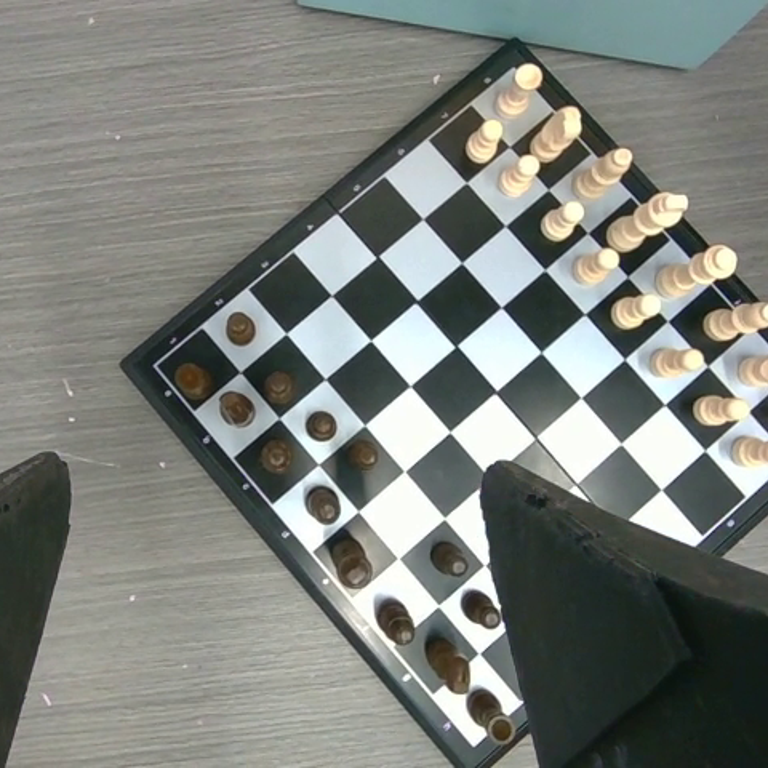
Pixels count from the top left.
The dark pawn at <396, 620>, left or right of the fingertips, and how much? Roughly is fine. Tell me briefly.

5 cm to the right or so.

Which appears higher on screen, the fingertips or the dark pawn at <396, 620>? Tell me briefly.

The fingertips are higher in the image.

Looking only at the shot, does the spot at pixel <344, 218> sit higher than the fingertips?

Yes.

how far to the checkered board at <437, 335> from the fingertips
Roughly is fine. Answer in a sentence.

The fingertips are 23 cm from the checkered board at <437, 335>.

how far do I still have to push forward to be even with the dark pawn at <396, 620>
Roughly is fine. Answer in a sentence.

That'd be 4 cm.

